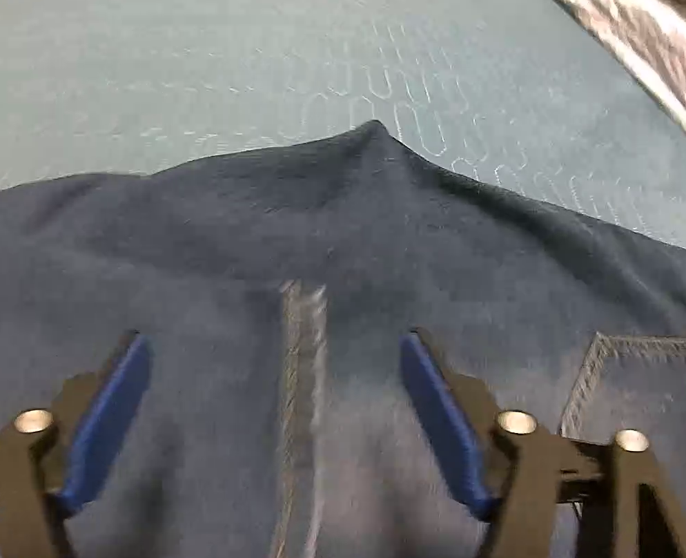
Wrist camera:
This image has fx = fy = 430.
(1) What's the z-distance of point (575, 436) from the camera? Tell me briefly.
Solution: About 178 mm.
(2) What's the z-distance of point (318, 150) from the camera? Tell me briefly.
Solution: About 239 mm.
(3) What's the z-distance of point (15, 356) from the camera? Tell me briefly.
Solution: About 160 mm.
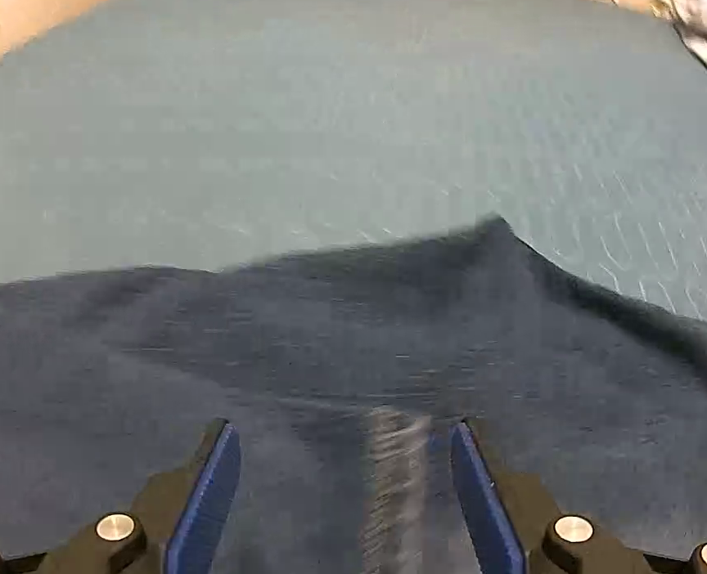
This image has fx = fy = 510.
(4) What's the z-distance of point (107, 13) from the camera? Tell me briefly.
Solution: About 846 mm.
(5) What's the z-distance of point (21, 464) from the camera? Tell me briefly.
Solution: About 172 mm.
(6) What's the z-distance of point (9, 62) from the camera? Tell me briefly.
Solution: About 646 mm.
